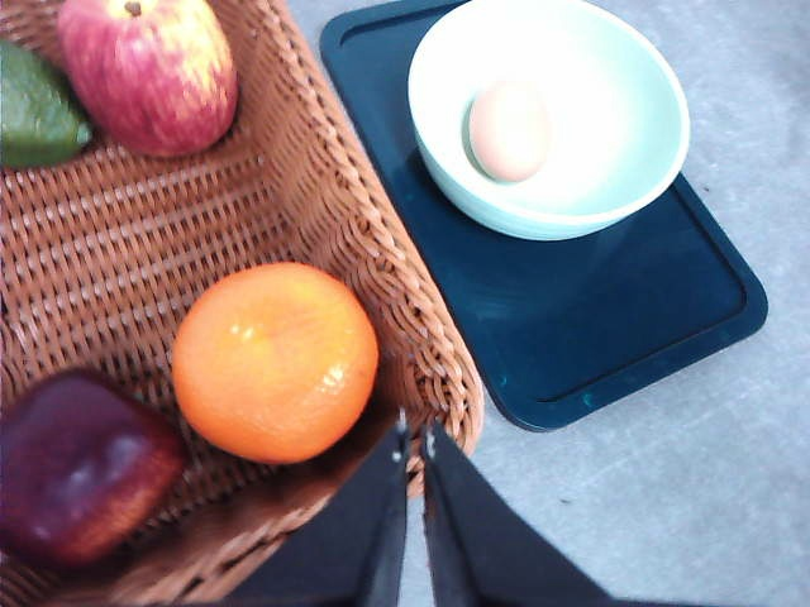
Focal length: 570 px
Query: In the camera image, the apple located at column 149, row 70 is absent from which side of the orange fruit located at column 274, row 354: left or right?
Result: right
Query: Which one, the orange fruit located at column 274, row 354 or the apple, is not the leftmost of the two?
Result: the orange fruit
